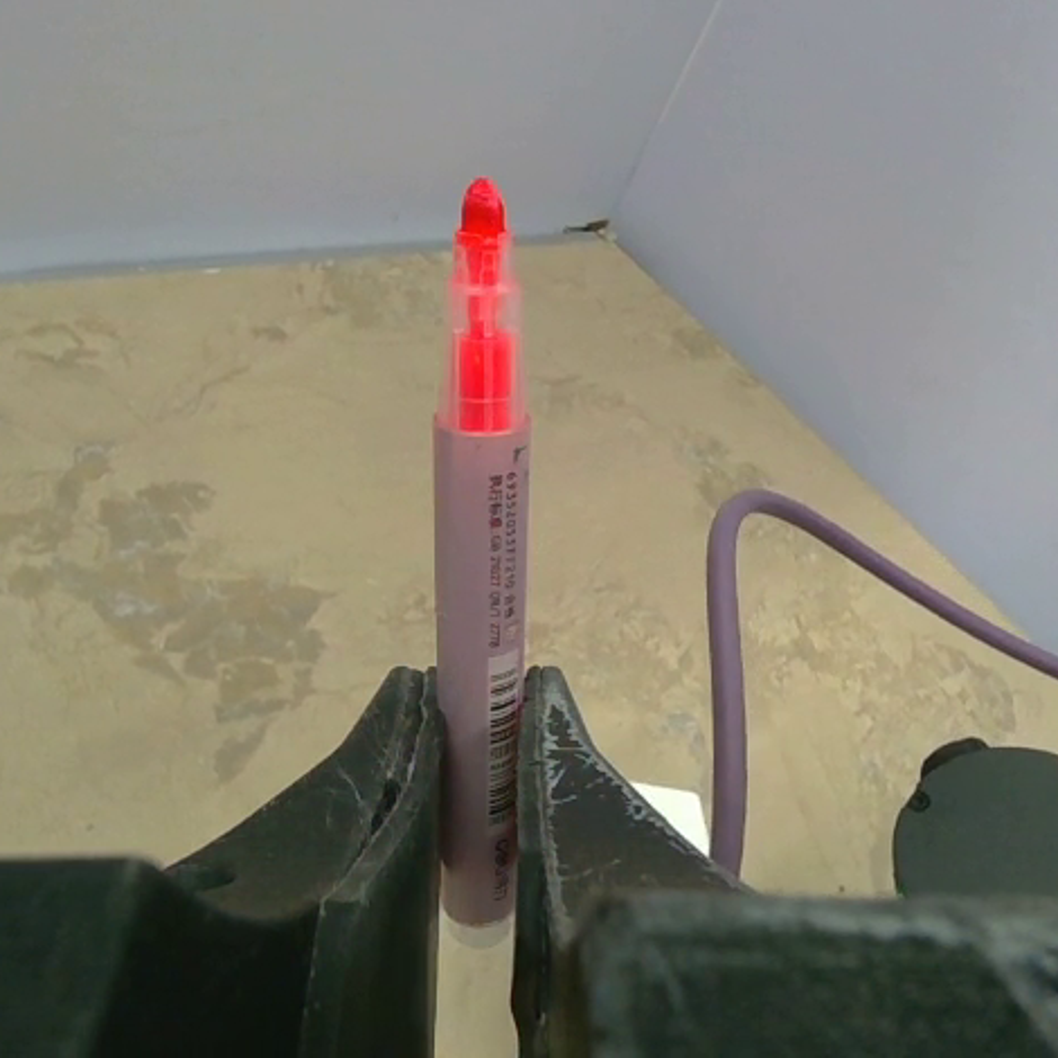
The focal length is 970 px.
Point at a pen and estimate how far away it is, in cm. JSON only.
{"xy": [480, 428], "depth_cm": 10.7}
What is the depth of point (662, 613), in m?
0.585
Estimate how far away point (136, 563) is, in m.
0.461
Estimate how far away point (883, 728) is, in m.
0.592
